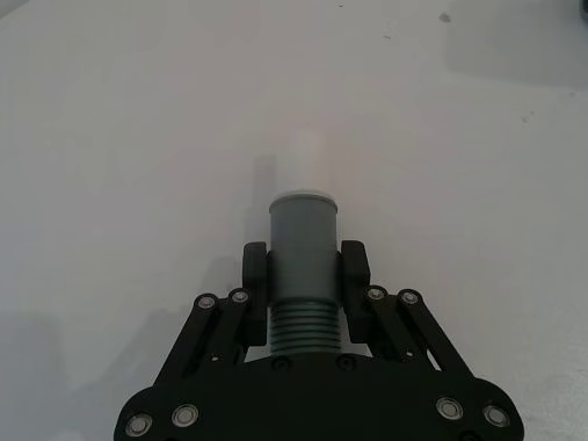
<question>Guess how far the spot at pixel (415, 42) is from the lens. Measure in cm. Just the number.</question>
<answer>21.3</answer>
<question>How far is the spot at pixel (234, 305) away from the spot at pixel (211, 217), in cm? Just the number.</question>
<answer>6.1</answer>
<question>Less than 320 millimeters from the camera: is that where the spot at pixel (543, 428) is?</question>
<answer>Yes</answer>
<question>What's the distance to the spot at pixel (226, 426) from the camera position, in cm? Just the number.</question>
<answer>9.6</answer>
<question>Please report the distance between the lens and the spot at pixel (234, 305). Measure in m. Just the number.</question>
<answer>0.143</answer>
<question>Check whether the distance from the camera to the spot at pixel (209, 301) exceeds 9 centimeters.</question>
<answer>Yes</answer>
